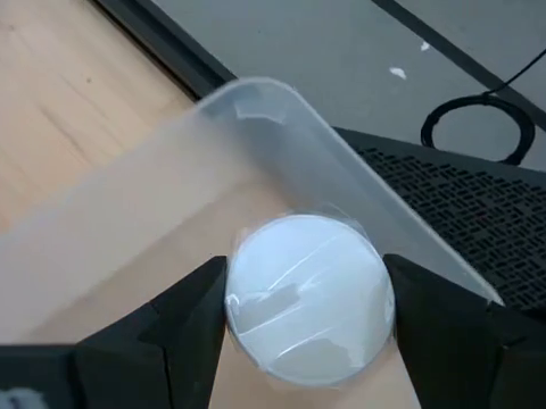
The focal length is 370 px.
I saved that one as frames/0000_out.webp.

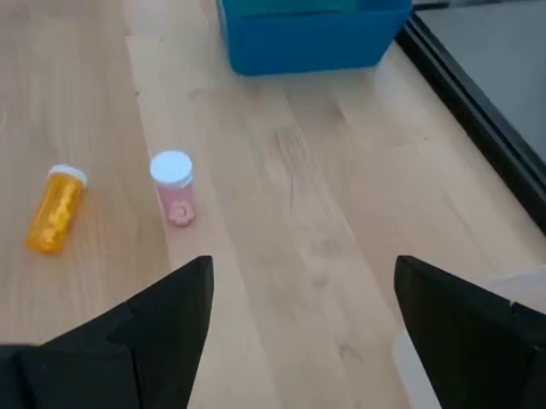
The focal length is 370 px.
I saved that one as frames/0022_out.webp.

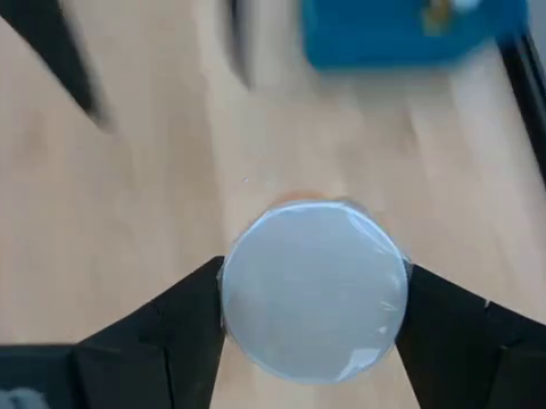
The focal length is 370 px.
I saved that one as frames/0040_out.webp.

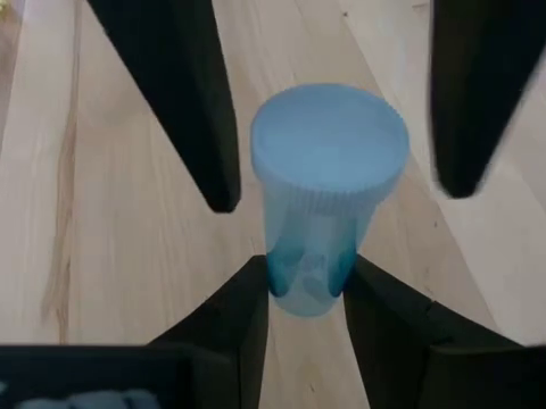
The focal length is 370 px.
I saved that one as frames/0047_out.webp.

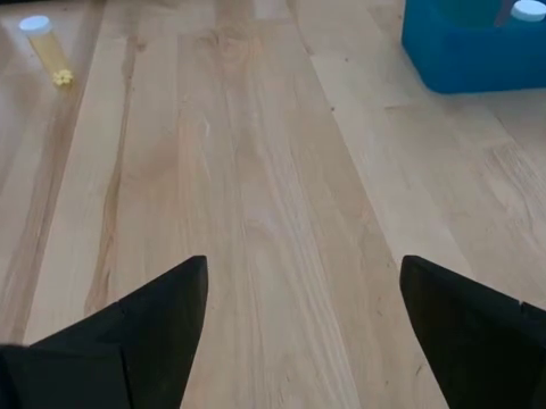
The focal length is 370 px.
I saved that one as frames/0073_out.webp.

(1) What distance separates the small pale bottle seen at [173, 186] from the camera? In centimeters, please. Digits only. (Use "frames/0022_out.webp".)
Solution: 23.0
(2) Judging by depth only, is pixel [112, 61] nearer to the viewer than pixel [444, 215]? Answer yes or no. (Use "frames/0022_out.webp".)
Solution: No.
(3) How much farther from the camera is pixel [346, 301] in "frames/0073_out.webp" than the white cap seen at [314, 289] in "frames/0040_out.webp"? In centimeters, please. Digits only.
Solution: 13.7
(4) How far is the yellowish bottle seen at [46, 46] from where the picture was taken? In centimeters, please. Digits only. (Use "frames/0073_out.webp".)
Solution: 33.9
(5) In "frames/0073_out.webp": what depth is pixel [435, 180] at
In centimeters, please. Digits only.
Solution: 28.4
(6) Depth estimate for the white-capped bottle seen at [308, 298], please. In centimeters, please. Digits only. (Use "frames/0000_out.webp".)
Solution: 9.6
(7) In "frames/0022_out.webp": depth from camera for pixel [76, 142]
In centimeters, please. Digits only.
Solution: 31.0
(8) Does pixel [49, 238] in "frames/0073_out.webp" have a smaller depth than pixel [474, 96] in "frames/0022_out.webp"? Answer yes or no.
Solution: Yes.
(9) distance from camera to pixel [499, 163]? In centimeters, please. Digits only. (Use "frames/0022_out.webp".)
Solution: 33.6
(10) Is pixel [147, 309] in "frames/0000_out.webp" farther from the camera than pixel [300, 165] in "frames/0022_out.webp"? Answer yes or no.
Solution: No.
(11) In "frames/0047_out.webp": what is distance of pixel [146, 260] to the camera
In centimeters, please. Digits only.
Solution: 18.1
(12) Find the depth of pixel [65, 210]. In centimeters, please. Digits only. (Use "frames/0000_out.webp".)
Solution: 17.8
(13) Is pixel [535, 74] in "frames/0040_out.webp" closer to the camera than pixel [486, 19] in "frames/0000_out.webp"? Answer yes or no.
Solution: Yes.
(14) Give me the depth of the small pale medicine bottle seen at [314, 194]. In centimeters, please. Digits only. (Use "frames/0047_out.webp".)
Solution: 5.6
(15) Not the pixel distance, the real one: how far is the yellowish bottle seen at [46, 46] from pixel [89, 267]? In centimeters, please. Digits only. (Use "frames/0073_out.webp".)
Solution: 23.2
